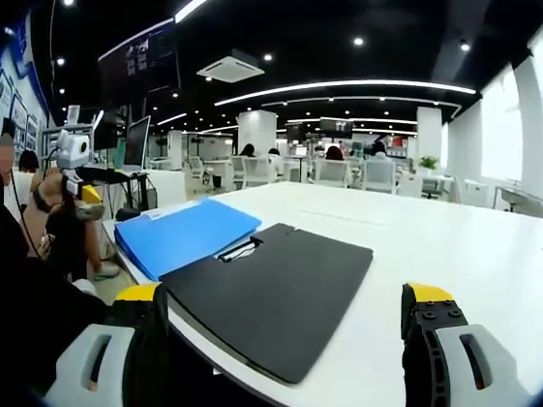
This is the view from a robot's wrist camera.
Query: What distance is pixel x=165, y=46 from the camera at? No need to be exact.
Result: About 0.60 meters from the camera.
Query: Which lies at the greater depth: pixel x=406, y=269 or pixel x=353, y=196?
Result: It's pixel x=353, y=196.
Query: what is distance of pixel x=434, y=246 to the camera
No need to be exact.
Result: 0.40 meters from the camera.
